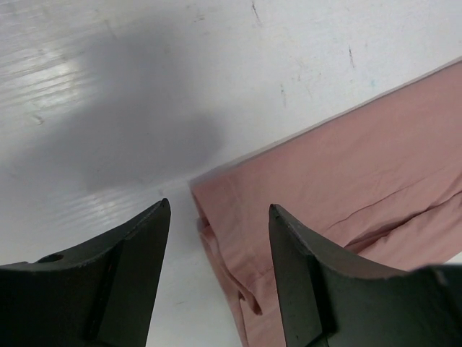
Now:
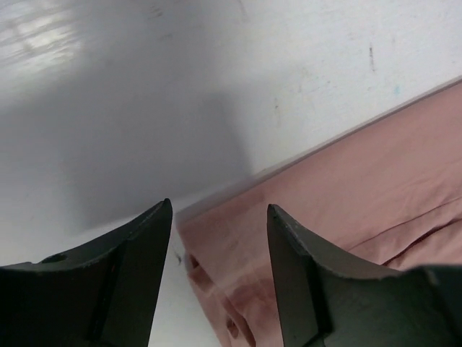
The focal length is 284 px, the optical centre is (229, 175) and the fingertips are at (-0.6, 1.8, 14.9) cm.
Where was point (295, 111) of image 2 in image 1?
[296, 96]
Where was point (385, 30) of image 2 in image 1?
[359, 36]
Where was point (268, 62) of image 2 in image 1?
[275, 56]
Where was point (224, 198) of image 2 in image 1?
[232, 168]
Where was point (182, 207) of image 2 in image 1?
[194, 177]
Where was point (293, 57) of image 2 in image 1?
[294, 53]
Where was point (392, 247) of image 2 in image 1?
[359, 226]
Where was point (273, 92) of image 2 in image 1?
[279, 79]
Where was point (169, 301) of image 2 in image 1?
[180, 258]
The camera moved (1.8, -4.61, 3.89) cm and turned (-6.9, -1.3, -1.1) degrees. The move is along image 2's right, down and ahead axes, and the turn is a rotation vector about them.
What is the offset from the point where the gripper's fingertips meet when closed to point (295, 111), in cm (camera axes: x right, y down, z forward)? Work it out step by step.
Match in image 1: (296, 96)
Lens distortion: small
With the camera's turn undone = (296, 96) rotated by (6.9, 1.3, 1.1) degrees = (308, 59)
Parallax in y = 59 - 111 = -52 px
Pixels from centre = 59 - 175 = -116 px
Depth = (focal length × move down - pixels from centre × move ahead) / parallax = (284 × (-4.61) - (-116) × 3.89) / (-52) = (-1309.24 - (-451.24)) / (-52) = -858 / (-52) = 16.5 cm
Right of the camera = (x - centre x) × depth / focal length = (295 - 229) × 16.5 / 284 = 3.8 cm
Down from the camera = (y - centre y) × depth / focal length = (111 - 175) × 16.5 / 284 = -3.7 cm
Offset = (right, down, depth) - fingertips = (3.8, -3.7, 16.5) - (-0.6, 1.8, 14.9) = (4.4, -5.5, 1.6) cm
Would closing now pinch that exact spot? no
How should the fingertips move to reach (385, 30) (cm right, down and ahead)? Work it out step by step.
Match in image 1: (359, 36)
Lens distortion: small
With the camera's turn undone = (359, 36) rotated by (6.9, 1.3, 1.1) degrees = (380, -8)
Parallax in y = -8 - 30 = -38 px
Pixels from centre = -8 - 175 = -183 px
Depth = (focal length × move down - pixels from centre × move ahead) / parallax = (284 × (-4.61) - (-183) × 3.89) / (-38) = (-1309.24 - (-711.87)) / (-38) = -597.37 / (-38) = 15.7 cm
Right of the camera ≈ 8.8 cm
Down from the camera ≈ -8.2 cm
Offset = (right, down, depth) - fingertips = (8.8, -8.2, 15.7) - (-0.6, 1.8, 14.9) = (9.4, -10.0, 0.8) cm
Would closing now pinch that exact spot? no
